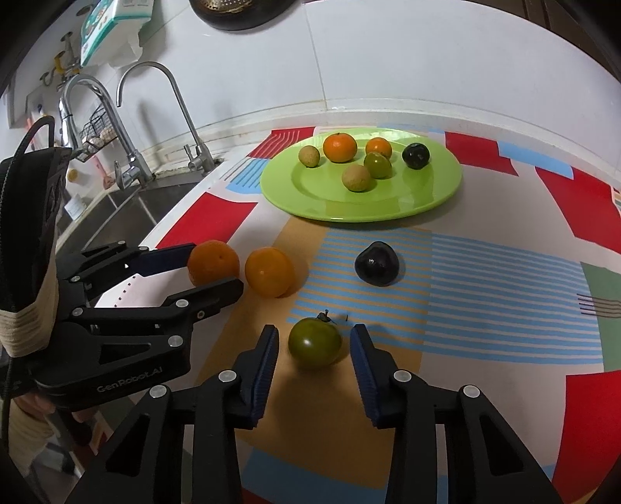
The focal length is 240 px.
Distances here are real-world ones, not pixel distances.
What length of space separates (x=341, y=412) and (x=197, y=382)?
9.2cm

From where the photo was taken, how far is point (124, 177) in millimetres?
413

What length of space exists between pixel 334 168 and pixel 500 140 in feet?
0.86

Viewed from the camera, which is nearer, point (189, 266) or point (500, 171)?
point (189, 266)

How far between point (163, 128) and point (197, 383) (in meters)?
0.62

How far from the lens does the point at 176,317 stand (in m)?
0.10

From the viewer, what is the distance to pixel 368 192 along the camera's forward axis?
0.700 ft

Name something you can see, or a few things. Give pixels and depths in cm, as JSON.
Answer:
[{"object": "loose green tomato", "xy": [315, 341], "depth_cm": 11.1}, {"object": "dark plum", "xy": [377, 264], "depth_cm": 13.8}, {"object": "sink", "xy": [128, 209], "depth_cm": 44.7}]

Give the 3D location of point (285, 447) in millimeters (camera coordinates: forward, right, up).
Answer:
(96, -15, -93)

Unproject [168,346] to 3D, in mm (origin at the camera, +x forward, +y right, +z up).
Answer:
(82, -60, -33)

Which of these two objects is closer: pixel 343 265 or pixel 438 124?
pixel 343 265

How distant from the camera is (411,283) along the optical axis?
5.78 inches

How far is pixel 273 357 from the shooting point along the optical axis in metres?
0.10

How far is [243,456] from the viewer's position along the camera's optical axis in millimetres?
94

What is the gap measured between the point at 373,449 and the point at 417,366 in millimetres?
50

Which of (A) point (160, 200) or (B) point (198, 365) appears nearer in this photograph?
(B) point (198, 365)

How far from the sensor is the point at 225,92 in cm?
34.4

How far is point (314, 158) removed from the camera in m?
0.26
